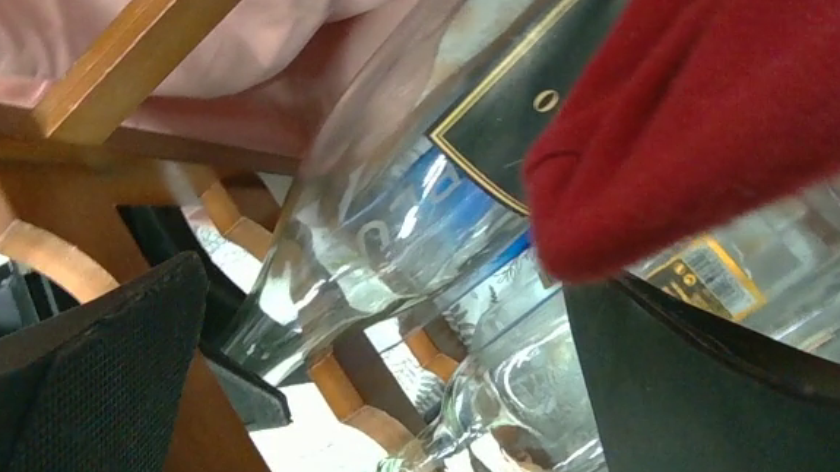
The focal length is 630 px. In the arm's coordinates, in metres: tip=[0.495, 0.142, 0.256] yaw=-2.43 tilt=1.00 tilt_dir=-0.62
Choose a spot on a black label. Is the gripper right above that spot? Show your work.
Black label: at (485, 133)
Where the gripper would land: (460, 257)
Offset right in the image ≈ 0.015 m
Offset up in the image ≈ 0.037 m
Image right, in the arm's axes = (cos(yaw), sin(yaw)) = (cos(-2.43), sin(-2.43)) = (-0.757, -0.653)
Image up, in the arm's axes = (-sin(yaw), cos(yaw)) = (0.653, -0.757)
Move = offset right × image right + offset up × image up = 0.015 × (-0.757, -0.653) + 0.037 × (0.653, -0.757) = (0.013, -0.038) m
Goal = tip + move = (0.495, 0.142) + (0.013, -0.038) = (0.508, 0.104) m
Length of the move = √(0.013² + (-0.038)²) = 0.040 m
Lined up (within 0.02 m)? 0.040 ≥ 0.02, so no
